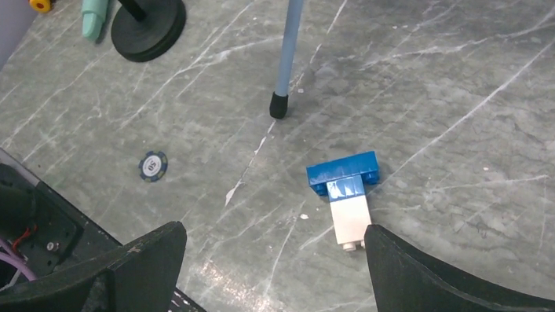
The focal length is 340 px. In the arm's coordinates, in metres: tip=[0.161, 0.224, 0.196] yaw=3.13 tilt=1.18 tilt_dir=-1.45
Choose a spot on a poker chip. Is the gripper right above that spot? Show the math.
Poker chip: at (153, 165)
Where the gripper would land: (345, 261)
Gap right in the image ≈ -0.226 m
Gap up in the image ≈ 0.120 m
Image right, in the arm's axes = (cos(yaw), sin(yaw)) = (cos(3.13), sin(3.13)) = (-1.000, 0.012)
Image up, in the arm's axes = (-sin(yaw), cos(yaw)) = (-0.012, -1.000)
Move = gap right · image right + gap up · image up = -0.226 · (-1.000, 0.012) + 0.120 · (-0.012, -1.000) = (0.225, -0.123) m
Target = tip + move = (0.161, 0.224) + (0.225, -0.123) = (0.386, 0.101) m
Length of the move = √(0.225² + (-0.123)²) = 0.256 m
Lined up (within 0.02 m)? 0.256 ≥ 0.02, so no
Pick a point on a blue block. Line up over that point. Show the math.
Blue block: at (359, 164)
Where the gripper would land: (345, 261)
Gap right in the image ≈ 0.022 m
Gap up in the image ≈ 0.082 m
Image right, in the arm's axes = (cos(yaw), sin(yaw)) = (cos(3.13), sin(3.13)) = (-1.000, 0.012)
Image up, in the arm's axes = (-sin(yaw), cos(yaw)) = (-0.012, -1.000)
Move = gap right · image right + gap up · image up = 0.022 · (-1.000, 0.012) + 0.082 · (-0.012, -1.000) = (-0.023, -0.082) m
Target = tip + move = (0.161, 0.224) + (-0.023, -0.082) = (0.138, 0.142) m
Length of the move = √((-0.023)² + (-0.082)²) = 0.085 m
Already lined up (within 0.02 m)? 0.085 ≥ 0.02, so no
